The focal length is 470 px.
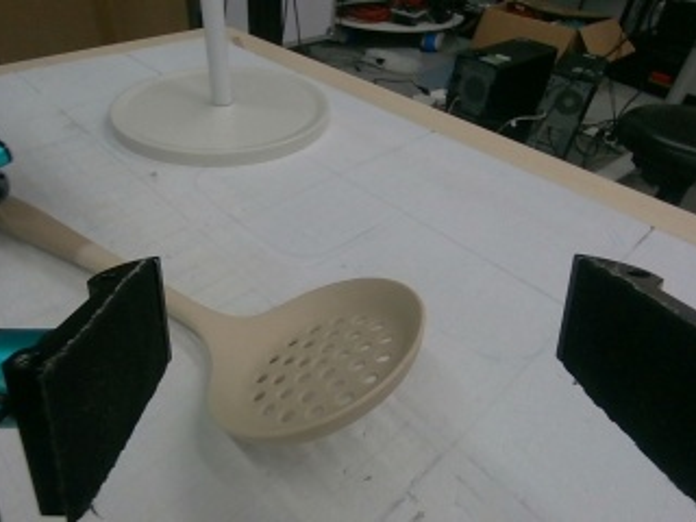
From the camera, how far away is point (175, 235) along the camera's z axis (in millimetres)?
310

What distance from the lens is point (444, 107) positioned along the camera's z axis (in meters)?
1.792

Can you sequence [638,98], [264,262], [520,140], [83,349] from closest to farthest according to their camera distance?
[83,349], [264,262], [520,140], [638,98]

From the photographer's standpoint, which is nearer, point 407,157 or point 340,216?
point 340,216

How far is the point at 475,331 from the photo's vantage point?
268 millimetres

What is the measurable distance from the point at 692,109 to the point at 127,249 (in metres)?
1.270

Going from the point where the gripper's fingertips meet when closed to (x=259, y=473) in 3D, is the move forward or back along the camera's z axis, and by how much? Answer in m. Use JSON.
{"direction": "forward", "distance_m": 0.083}

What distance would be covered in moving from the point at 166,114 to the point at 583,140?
180.0 centimetres

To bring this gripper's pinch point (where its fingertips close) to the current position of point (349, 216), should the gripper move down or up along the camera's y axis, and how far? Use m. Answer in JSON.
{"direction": "up", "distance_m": 0.039}

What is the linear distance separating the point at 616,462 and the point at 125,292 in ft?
0.737

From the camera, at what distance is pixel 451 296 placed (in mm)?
288

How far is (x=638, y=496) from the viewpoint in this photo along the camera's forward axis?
205 millimetres

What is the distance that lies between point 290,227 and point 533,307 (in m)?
0.163

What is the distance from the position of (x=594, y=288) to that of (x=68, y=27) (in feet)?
7.346

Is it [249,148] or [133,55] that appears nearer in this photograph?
[249,148]

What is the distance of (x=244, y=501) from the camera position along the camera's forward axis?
0.613 feet

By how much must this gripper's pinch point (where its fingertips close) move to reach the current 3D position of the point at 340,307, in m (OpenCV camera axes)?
(-0.004, 0.015, 0.105)

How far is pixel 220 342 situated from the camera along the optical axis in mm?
236

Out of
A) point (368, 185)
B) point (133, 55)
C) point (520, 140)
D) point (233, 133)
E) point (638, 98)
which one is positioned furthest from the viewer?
point (638, 98)

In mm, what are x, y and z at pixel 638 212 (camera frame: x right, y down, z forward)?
(221, -38, 378)

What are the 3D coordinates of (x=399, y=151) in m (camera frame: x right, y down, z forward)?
(0.045, -0.098, 0.426)

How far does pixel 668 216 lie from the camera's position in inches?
14.78

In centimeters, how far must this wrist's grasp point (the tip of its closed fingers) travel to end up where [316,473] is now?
12.0

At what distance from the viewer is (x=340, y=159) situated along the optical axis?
0.407m

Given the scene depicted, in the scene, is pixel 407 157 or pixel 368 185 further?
pixel 407 157

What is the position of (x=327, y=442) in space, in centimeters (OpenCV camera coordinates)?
(-1.0, 8.1, 21.0)

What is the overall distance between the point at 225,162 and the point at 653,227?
12.98 inches
